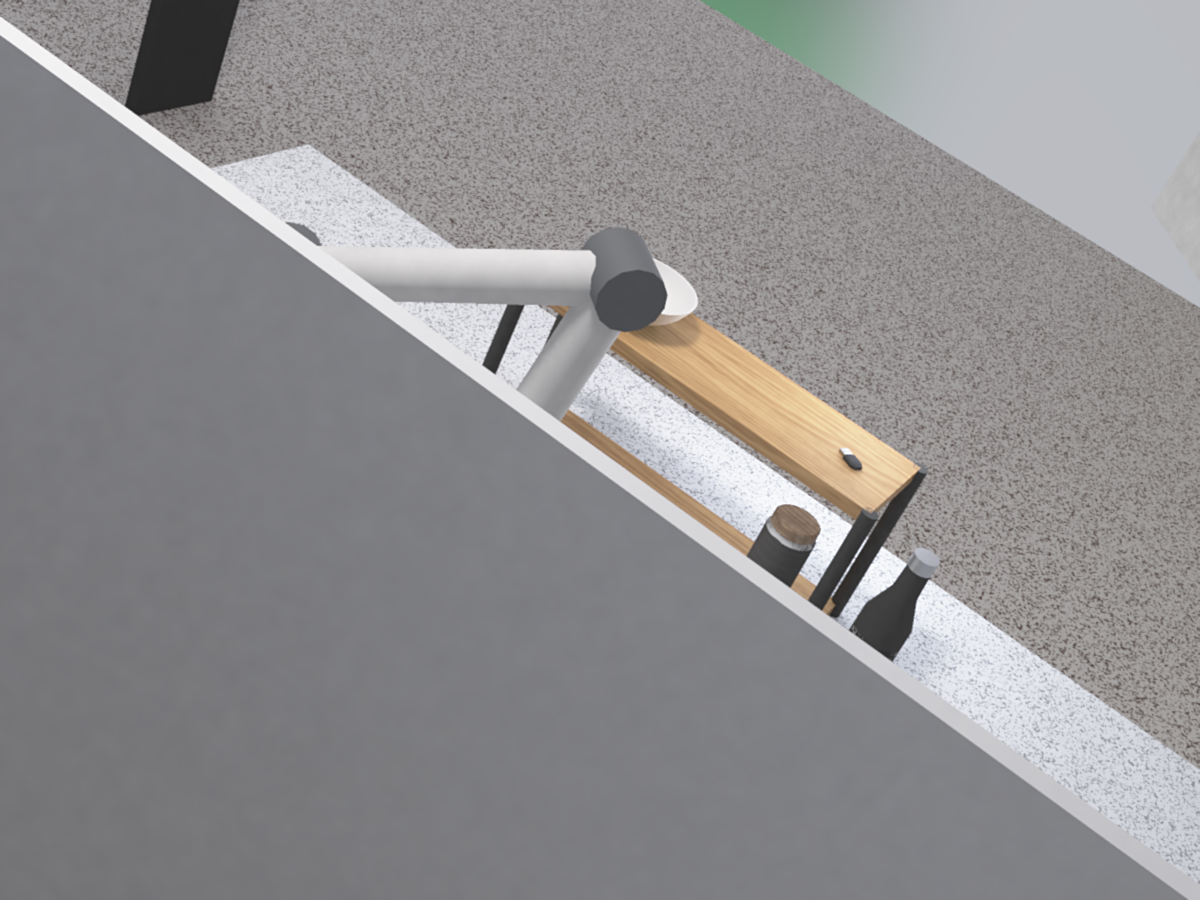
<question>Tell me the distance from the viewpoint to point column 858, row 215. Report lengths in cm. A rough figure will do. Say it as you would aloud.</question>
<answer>five hundred thirty-three centimetres</answer>
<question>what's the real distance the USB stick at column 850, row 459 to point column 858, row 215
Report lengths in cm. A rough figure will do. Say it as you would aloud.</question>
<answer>three hundred fifty-three centimetres</answer>
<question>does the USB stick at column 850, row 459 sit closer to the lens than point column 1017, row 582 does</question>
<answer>yes</answer>
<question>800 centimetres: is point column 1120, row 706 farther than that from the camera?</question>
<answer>no</answer>
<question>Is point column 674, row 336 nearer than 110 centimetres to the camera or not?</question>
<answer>no</answer>
